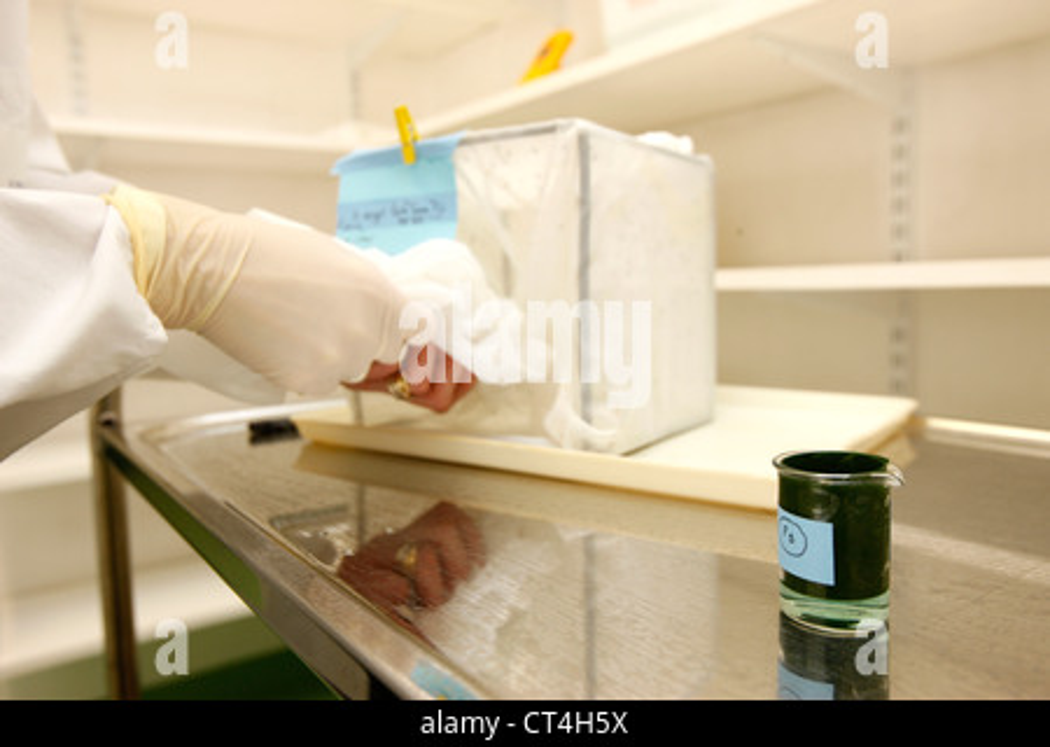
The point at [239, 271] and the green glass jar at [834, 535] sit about 35.5 cm from each other.
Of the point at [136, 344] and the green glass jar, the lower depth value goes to the green glass jar.
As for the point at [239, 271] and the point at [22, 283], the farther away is the point at [239, 271].
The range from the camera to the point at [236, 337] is 63.5 cm.
